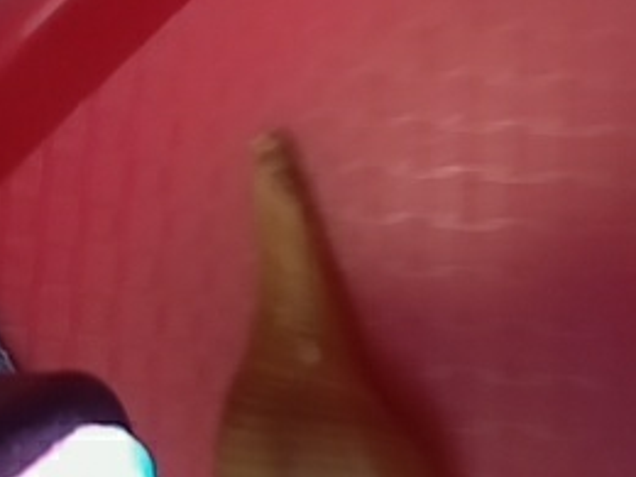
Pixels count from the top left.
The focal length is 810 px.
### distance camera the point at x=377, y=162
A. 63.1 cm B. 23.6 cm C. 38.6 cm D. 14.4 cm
D. 14.4 cm

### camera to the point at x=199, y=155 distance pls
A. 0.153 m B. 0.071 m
A. 0.153 m

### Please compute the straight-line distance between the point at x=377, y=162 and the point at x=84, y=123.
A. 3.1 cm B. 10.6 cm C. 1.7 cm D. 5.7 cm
D. 5.7 cm

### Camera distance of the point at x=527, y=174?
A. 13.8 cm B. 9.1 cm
A. 13.8 cm

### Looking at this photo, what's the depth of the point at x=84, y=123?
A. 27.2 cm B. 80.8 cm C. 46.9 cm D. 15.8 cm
D. 15.8 cm

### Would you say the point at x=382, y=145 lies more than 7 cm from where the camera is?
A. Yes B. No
A. Yes

